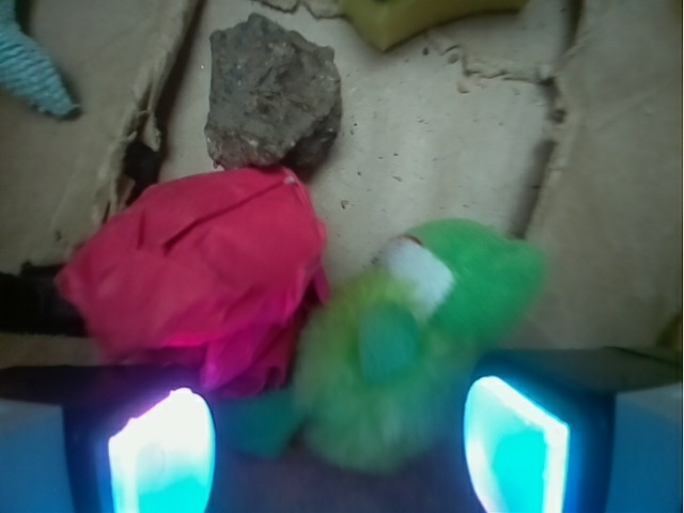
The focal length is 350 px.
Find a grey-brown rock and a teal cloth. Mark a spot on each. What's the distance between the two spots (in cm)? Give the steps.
Grey-brown rock: at (273, 91), depth ≈ 7.9 cm
Teal cloth: at (32, 64), depth ≈ 8.5 cm
Offset across the image ≈ 6.9 cm
Depth offset = 8.5 - 7.9 = 0.6 cm
Distance = √(offset across the image² + depth offset²) = √(6.9² + 0.6²) = 6.9 cm
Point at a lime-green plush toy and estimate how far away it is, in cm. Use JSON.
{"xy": [417, 331], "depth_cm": 7.2}
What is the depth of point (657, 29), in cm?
9.1
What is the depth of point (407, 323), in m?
0.072
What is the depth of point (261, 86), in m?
0.079
